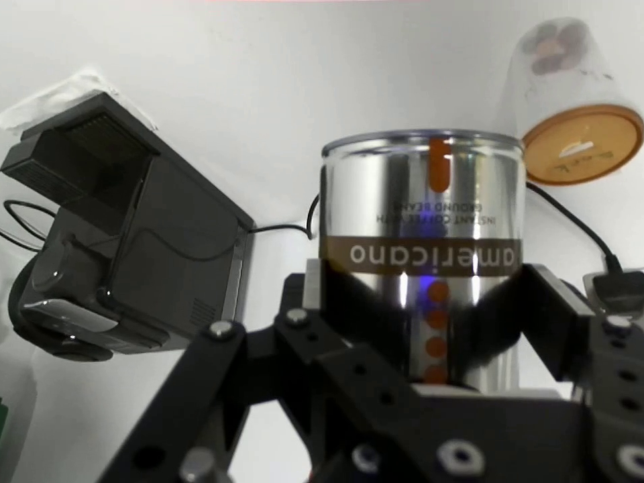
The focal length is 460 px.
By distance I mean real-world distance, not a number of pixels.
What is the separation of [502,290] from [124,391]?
0.824 meters

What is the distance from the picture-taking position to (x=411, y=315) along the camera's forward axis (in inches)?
5.47

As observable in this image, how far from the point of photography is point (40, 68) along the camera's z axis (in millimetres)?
533

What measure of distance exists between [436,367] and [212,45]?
0.458m

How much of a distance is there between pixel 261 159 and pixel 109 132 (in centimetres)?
20.1

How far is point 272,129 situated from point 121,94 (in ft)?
0.621

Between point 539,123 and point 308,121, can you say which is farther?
point 308,121

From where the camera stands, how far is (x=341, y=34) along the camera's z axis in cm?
47.1

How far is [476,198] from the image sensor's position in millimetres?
140

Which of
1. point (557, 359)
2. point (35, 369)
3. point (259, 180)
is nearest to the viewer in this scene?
point (557, 359)

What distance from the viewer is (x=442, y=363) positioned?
0.454 feet

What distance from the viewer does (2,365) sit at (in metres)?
0.928

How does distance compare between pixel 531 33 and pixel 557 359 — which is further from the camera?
pixel 531 33

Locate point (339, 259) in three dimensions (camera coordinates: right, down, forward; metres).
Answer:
(0.006, 0.006, 0.152)

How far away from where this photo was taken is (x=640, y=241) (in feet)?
1.744

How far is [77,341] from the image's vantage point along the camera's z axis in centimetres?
73.3

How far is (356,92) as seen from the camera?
0.535 metres

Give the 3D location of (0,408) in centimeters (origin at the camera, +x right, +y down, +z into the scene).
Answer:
(-58.4, 30.3, 82.8)

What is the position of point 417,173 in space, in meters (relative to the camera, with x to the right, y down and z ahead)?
(0.029, -0.021, 0.139)

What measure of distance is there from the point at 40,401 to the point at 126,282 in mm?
576

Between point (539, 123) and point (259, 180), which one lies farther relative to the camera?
point (259, 180)

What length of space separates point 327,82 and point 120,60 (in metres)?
0.234

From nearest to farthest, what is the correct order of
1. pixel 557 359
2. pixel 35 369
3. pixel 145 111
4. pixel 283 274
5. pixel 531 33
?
pixel 557 359 → pixel 531 33 → pixel 145 111 → pixel 283 274 → pixel 35 369
